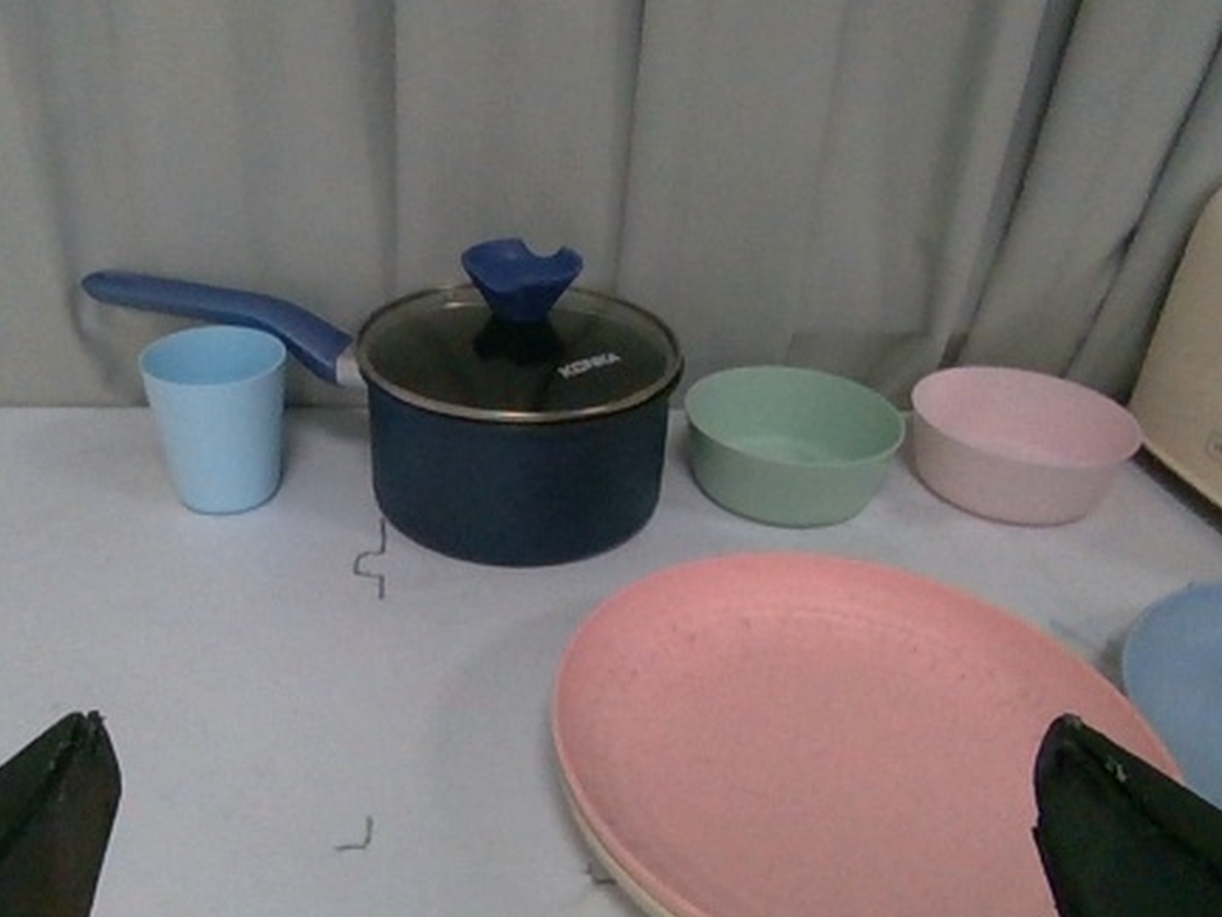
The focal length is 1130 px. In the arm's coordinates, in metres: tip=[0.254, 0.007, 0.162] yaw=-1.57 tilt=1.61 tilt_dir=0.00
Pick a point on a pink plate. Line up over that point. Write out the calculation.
Pink plate: pixel (799, 737)
Where the gripper would land: below the image
Error right in the image ≈ 0.140 m
Error up in the image ≈ 0.276 m
Image right, in the arm's axes = (cos(yaw), sin(yaw)) = (cos(-1.57), sin(-1.57)) = (0.001, -1.000)
Image up, in the arm's axes = (-sin(yaw), cos(yaw)) = (1.000, 0.001)
Move = error right * image right + error up * image up = 0.140 * (0.001, -1.000) + 0.276 * (1.000, 0.001) = (0.276, -0.140) m
Goal = tip + move = (0.254, 0.007) + (0.276, -0.140) = (0.530, -0.133) m
Distance to move = sqrt(0.276^2 + (-0.140)^2) = 0.309 m
Lined up before moving (within 0.02 m)? 0.309 >= 0.02, so no
